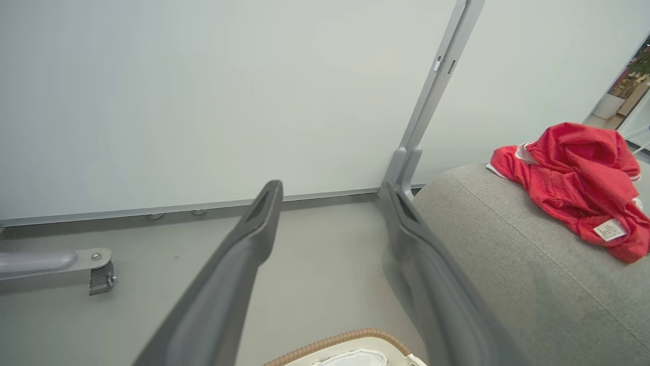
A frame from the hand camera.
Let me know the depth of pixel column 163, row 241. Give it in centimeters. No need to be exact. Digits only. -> 60
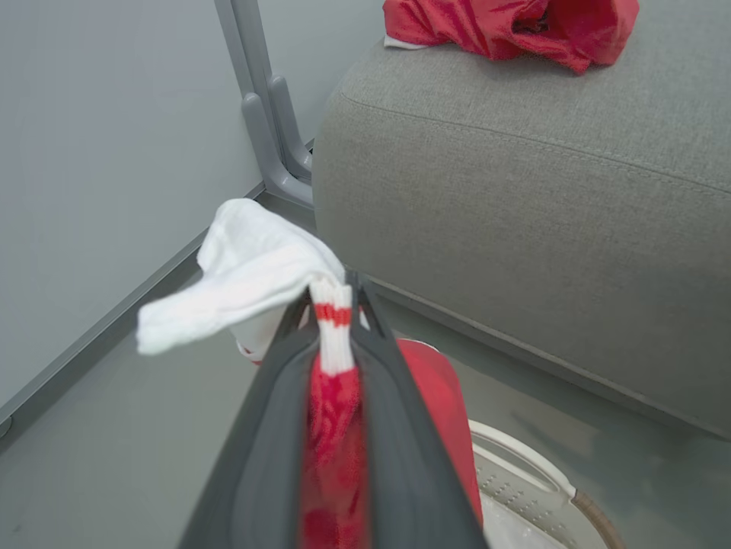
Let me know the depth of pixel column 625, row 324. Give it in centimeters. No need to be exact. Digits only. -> 33
